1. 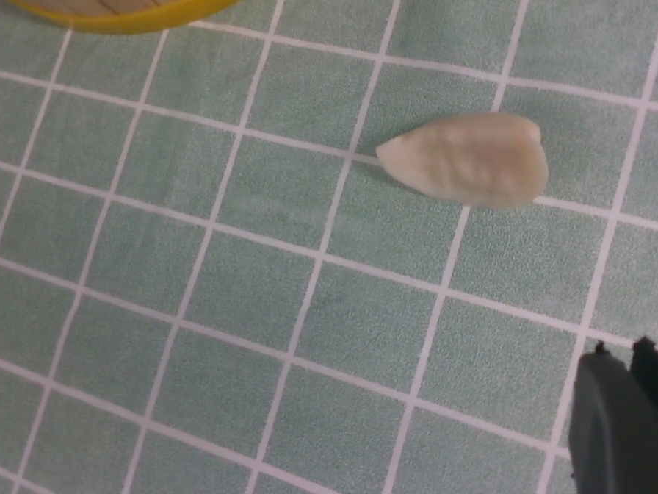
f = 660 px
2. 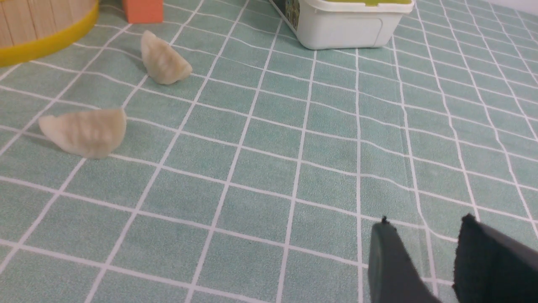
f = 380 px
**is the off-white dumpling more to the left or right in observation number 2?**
left

